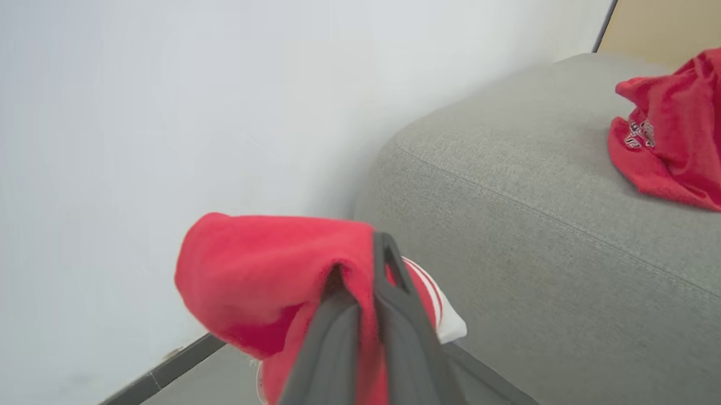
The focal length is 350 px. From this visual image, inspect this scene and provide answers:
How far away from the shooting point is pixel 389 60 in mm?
520

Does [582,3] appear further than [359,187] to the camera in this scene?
Yes

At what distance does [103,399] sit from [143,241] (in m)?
0.234

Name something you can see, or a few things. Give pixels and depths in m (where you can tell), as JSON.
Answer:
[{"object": "tan panel", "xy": [707, 0], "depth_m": 1.196}, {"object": "grey seat", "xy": [558, 231], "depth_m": 0.319}, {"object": "garment", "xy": [255, 279]}]

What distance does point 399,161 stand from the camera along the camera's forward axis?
42.9cm

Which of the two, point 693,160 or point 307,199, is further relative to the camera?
point 307,199

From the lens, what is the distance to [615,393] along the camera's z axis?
1.018ft

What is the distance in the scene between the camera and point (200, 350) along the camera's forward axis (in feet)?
1.696

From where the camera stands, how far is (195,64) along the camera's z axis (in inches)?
12.78

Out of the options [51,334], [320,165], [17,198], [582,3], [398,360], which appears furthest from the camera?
[582,3]

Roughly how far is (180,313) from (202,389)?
12.5cm

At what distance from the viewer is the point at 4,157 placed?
25.6 cm

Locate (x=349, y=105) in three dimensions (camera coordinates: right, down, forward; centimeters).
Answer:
(-1.6, -14.4, 50.6)

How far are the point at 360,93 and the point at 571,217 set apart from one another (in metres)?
0.329

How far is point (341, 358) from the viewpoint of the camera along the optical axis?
2.56 inches

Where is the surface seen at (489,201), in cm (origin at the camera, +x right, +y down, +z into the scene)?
(13.7, -0.1, 35.8)

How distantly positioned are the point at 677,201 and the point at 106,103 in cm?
51.6

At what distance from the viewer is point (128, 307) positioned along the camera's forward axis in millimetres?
401
